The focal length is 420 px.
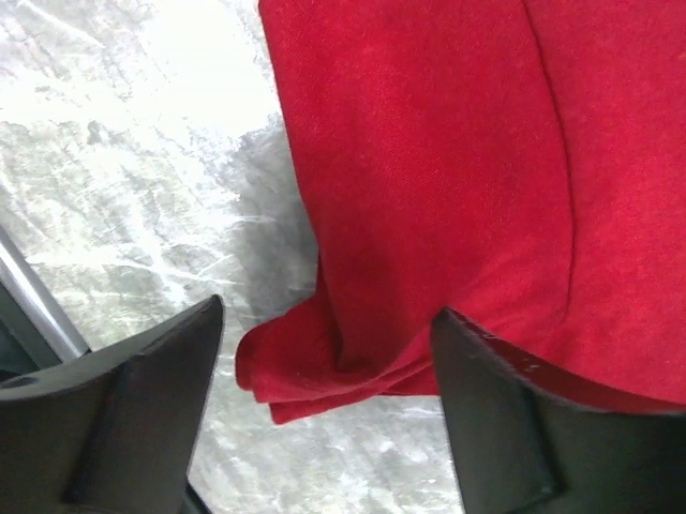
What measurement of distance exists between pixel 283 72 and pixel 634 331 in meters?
0.175

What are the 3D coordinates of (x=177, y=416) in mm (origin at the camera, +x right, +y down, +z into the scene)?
(-43, 41, 110)

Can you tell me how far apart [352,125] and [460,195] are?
0.046 meters

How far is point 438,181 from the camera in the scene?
14.9cm

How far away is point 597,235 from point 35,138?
0.213 m

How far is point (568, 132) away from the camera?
0.147m

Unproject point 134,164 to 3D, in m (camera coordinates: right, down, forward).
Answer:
(-0.077, -0.036, 0.156)

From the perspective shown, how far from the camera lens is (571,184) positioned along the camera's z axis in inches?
5.98

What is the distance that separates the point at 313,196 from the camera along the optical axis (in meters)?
0.153

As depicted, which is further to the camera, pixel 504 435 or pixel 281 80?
pixel 281 80

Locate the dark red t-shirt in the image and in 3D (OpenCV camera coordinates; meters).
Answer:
[429, 161], at (0.031, -0.035, 0.147)

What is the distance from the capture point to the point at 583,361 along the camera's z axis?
0.179 m

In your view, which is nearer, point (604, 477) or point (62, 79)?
point (604, 477)

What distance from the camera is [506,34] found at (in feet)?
0.450

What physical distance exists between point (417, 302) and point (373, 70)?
0.083 m

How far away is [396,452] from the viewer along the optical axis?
208mm

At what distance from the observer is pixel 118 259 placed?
6.70 inches

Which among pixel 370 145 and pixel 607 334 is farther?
pixel 607 334
